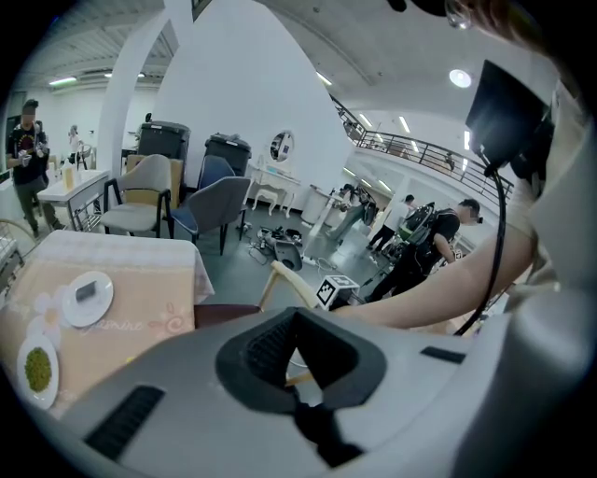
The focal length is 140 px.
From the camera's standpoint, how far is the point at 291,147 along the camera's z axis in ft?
7.913

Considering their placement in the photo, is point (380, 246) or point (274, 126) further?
point (380, 246)

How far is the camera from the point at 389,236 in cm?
319.3

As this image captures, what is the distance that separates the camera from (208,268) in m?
1.118

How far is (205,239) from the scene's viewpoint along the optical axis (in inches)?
54.48

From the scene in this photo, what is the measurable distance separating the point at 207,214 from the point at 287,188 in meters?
1.936

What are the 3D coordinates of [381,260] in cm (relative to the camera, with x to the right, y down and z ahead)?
(205.9, 49.3, 307.8)

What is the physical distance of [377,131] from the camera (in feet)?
14.495

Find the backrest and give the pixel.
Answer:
[288, 280]

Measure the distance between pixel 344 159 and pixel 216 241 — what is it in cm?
337.3

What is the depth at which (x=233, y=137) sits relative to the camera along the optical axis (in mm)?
1334

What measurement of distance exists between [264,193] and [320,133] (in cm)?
174.2

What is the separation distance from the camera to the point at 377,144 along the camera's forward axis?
426.2 cm

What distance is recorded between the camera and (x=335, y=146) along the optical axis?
2.802m

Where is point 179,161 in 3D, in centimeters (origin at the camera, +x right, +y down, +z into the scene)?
(-123.2, -83.6, 112.5)

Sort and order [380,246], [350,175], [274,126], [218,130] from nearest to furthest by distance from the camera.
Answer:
[218,130], [274,126], [380,246], [350,175]

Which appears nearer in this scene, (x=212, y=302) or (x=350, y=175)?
(x=212, y=302)

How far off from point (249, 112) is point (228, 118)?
357 mm
